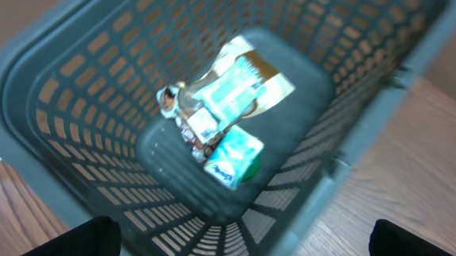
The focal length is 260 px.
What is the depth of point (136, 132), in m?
0.44
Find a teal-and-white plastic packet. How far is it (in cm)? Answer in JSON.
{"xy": [239, 147], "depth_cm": 34.9}
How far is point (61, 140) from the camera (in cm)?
27.5
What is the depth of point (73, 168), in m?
0.24
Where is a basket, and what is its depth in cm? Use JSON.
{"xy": [87, 141], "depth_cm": 32.3}
